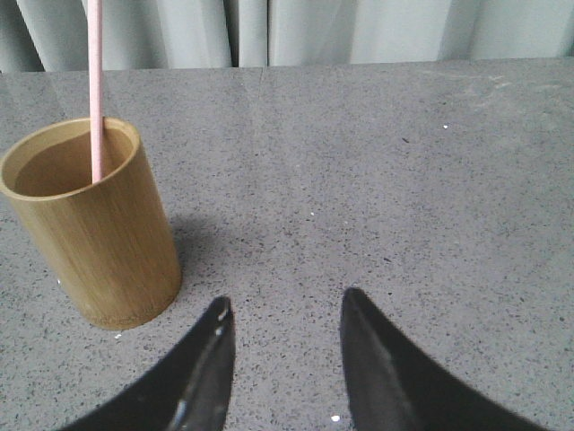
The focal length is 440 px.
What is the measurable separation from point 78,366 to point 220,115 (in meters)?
0.326

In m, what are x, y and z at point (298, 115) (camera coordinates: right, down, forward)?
(0.017, -0.107, 0.529)

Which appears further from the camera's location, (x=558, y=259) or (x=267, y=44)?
(x=267, y=44)

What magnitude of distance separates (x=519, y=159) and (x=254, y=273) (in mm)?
297

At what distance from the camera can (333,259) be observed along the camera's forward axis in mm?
363

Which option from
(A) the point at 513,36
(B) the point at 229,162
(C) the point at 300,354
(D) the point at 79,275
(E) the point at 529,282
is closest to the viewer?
(D) the point at 79,275

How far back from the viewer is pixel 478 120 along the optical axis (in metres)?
0.505

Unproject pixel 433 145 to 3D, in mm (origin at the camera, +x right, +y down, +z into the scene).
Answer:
(160, -64, 475)

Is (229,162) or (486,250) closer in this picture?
(486,250)

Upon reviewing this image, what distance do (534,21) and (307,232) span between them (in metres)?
0.462

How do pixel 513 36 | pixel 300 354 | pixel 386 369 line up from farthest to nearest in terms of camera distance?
1. pixel 513 36
2. pixel 300 354
3. pixel 386 369

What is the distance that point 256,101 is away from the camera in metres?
0.555

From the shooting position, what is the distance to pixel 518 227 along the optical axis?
0.381 metres

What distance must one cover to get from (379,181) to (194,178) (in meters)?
0.186

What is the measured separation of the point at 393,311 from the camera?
1.063 feet

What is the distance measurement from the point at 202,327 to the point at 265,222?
0.998 feet

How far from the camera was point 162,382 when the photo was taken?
2.91 inches

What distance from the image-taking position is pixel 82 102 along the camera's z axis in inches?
22.33

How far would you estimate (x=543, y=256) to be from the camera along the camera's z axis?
35.7cm

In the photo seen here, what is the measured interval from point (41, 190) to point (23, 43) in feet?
1.561

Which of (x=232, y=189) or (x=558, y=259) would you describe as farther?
(x=232, y=189)

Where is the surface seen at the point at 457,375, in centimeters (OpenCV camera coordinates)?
(11.2, 11.0, 28.7)

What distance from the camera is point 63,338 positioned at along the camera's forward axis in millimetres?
317
